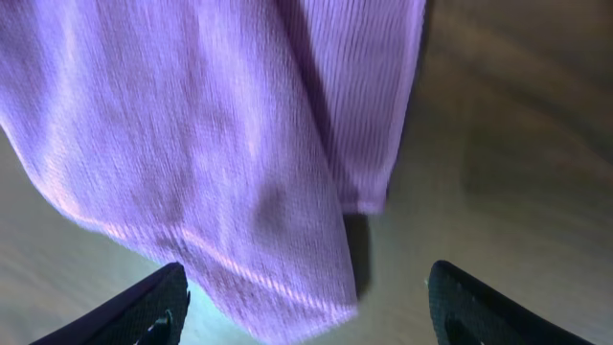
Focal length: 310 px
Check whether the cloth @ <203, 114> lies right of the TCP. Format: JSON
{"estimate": false}

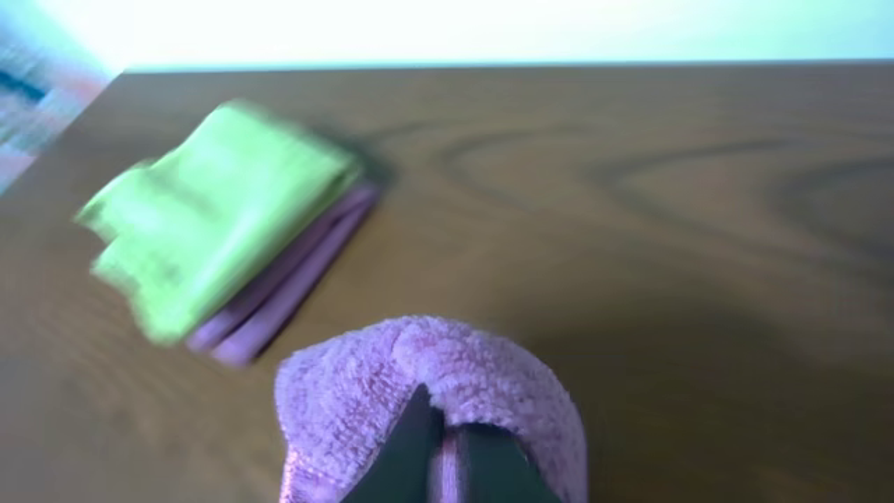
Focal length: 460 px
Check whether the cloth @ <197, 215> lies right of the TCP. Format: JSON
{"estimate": false}

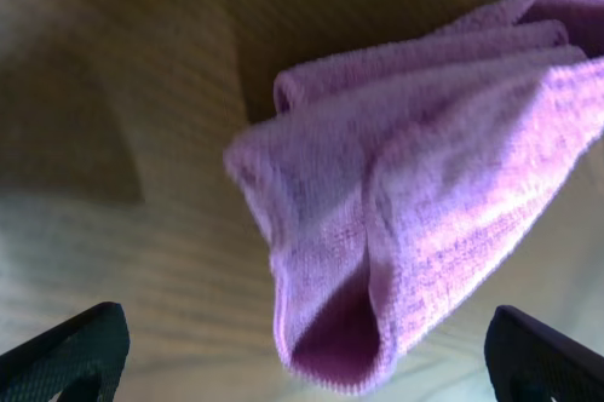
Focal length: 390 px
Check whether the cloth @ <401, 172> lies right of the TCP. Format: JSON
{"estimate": true}

